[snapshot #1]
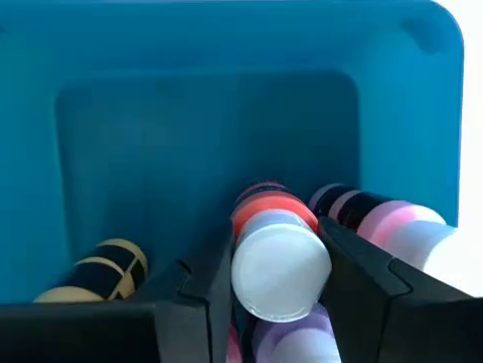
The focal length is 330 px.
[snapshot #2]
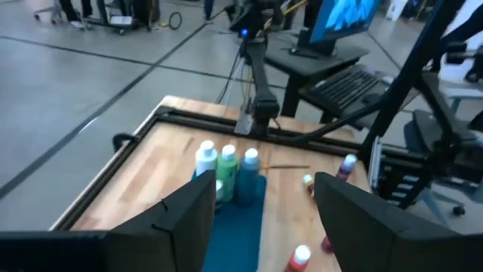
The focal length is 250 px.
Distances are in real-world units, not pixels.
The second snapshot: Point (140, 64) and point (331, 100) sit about 315.5 centimeters from each other.
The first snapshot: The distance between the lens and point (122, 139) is 17.5 centimeters.
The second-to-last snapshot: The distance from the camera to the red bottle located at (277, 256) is 8.2 centimeters.
